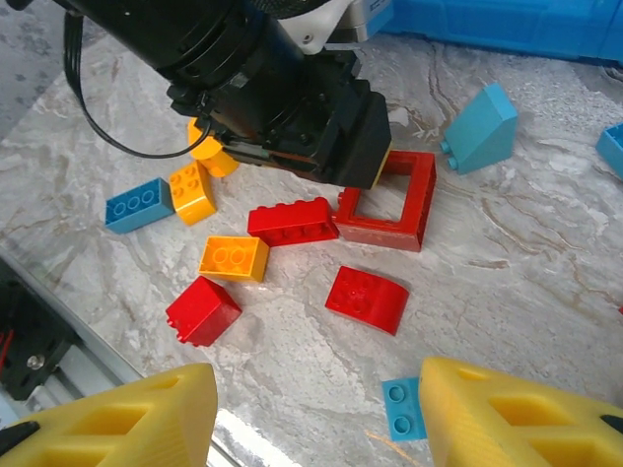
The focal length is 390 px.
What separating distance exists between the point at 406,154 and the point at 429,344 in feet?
0.429

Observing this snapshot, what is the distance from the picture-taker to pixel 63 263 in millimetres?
393

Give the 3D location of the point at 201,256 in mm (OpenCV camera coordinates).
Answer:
(-96, 20, 337)

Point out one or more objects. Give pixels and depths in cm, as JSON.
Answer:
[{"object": "blue brick", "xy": [402, 410], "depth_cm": 21.0}]

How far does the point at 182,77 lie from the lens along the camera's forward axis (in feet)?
0.538

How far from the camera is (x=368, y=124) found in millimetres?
214

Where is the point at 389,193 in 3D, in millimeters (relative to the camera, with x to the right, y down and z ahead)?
(61, -31, 301)

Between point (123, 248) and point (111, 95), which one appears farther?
point (111, 95)

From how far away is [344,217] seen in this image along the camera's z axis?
27.2 cm

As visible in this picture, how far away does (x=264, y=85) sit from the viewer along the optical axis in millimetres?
176

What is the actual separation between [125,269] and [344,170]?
0.253 meters

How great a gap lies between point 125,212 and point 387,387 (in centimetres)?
28.3

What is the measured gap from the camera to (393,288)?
0.255 meters

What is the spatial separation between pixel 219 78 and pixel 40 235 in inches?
14.77

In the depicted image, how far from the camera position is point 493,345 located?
0.234 m

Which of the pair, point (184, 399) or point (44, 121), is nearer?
point (184, 399)

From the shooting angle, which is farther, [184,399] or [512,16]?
[512,16]

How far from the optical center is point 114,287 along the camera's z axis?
35.7 centimetres
